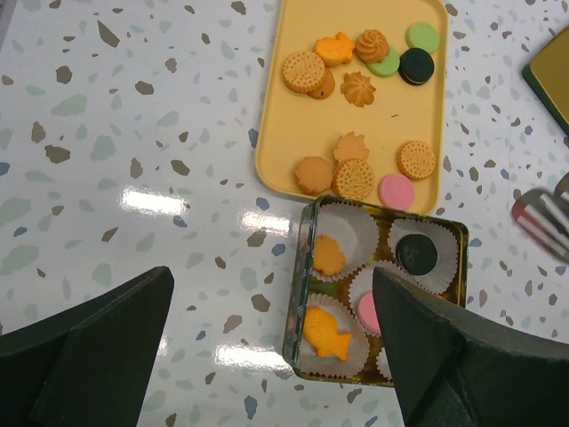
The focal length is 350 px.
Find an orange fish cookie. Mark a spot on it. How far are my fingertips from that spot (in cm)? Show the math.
Where the fingertips would meet: pixel (270, 273), depth ≈ 14.8 cm
Orange fish cookie: pixel (321, 325), depth ≈ 34.1 cm
Forward = object depth - fingertip depth = 34.1 - 14.8 = 19.3 cm
Right of the fingertips ≈ 3.9 cm
Down from the fingertips ≈ 8.3 cm
Total distance = √(forward² + right² + down²) = √(19.3² + 3.9² + 8.3²) = 21.4 cm
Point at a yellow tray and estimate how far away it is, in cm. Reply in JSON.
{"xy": [300, 126], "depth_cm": 39.0}
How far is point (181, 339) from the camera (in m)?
0.33
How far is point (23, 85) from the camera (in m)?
0.33
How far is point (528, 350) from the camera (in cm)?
6.2
